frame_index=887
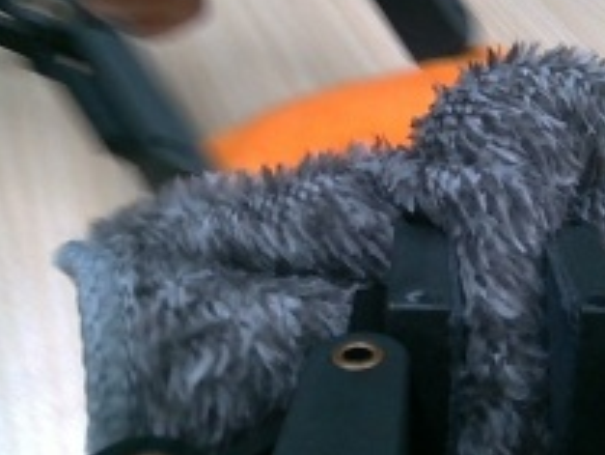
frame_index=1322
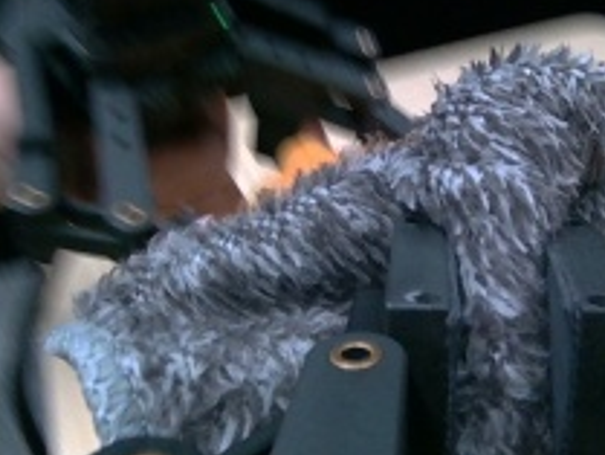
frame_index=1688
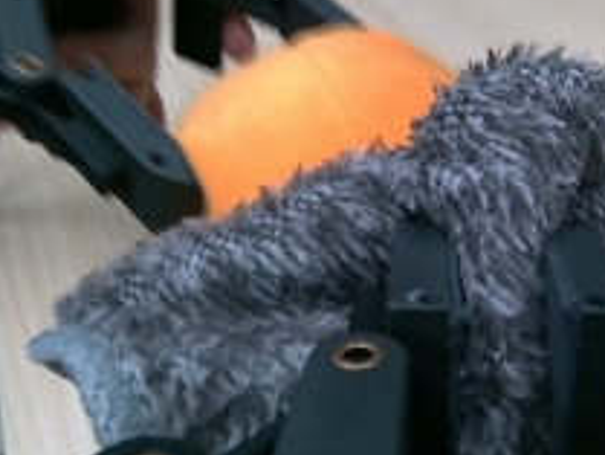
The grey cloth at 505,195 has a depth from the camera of 0.084 m.
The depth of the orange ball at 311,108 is 0.140 m.
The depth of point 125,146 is 0.140 m.
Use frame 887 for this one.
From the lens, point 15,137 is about 0.289 m away.
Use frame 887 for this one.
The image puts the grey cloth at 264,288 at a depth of 0.091 m.
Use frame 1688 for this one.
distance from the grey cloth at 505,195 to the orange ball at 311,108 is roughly 0.066 m
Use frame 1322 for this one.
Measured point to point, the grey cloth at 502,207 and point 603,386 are 0.026 m apart.
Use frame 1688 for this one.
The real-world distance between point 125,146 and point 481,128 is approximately 0.081 m.
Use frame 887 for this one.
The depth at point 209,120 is 0.297 m.
